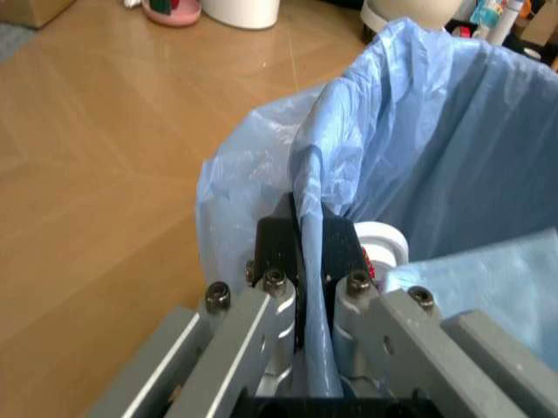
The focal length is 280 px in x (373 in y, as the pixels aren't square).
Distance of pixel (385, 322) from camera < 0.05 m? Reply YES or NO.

NO

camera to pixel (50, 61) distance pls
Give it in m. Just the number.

0.774

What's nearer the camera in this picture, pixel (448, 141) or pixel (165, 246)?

pixel (448, 141)

